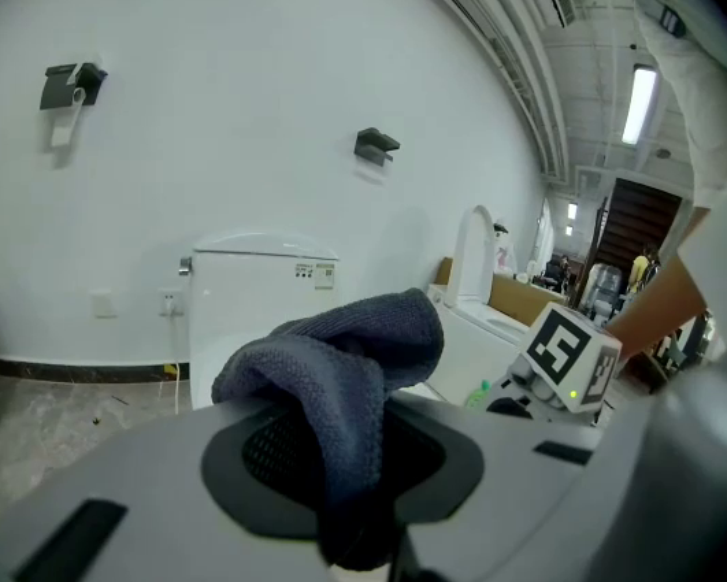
Question: Which would the camera see as farther away: the point at (356, 252) or the point at (279, 416)? Tell me briefly.
Answer: The point at (356, 252) is further.

Question: Does the point at (370, 386) or the point at (173, 404) sit farther from the camera? Tell me briefly.
Answer: I'd go with the point at (173, 404).

Question: What depth does the camera see the point at (190, 307) at? Tell me briefly.
Answer: Roughly 0.342 m from the viewpoint.

Question: How far from the camera would you say the point at (375, 273) is? Tell me briefly.
Answer: It's roughly 1.079 m from the lens.

Question: Check whether the distance from the camera to the point at (488, 147) exceeds 0.6 m.
Answer: Yep

Question: Find the real distance, not the image one, between the point at (356, 252) and the point at (279, 416). Tell me briefly.
Answer: About 0.918 m apart.

